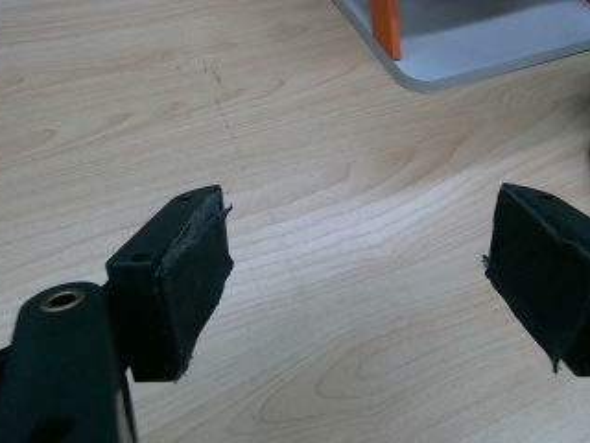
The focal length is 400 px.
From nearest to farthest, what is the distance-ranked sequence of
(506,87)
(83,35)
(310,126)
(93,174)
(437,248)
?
(437,248), (93,174), (310,126), (506,87), (83,35)

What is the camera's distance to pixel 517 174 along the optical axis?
26.9cm

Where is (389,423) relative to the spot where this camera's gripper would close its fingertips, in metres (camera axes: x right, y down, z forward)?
(0.030, 0.101, 0.081)

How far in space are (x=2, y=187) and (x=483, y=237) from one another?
300 mm

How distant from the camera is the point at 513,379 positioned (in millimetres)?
197

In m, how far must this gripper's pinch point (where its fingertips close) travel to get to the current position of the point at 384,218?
0.149

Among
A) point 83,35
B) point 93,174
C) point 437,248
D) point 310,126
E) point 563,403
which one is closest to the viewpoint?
point 563,403

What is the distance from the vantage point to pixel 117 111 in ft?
0.981

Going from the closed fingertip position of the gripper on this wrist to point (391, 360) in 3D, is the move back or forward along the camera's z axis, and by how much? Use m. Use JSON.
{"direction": "forward", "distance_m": 0.096}

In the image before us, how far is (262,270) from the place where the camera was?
23.1cm

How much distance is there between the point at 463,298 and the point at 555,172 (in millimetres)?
131

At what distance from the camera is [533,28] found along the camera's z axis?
0.349m

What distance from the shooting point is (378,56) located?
0.333 m

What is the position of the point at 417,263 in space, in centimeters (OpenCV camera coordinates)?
(7.3, 2.5, 23.3)

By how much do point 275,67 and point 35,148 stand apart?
0.180 m

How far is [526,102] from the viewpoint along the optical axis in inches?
12.20

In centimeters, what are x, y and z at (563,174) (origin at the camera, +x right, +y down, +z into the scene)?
(19.3, -3.4, 26.9)

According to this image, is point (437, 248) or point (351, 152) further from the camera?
point (351, 152)

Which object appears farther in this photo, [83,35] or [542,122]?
[83,35]

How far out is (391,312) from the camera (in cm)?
21.7

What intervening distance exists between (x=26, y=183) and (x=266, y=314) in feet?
0.572

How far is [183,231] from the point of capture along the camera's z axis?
84 mm

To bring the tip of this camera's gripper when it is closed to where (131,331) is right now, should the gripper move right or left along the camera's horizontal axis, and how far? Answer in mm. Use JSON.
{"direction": "left", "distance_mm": 45}

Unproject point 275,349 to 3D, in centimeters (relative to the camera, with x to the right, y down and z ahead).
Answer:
(-0.9, 6.6, 20.7)

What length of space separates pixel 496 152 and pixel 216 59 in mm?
232

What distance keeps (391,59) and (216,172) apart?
171mm
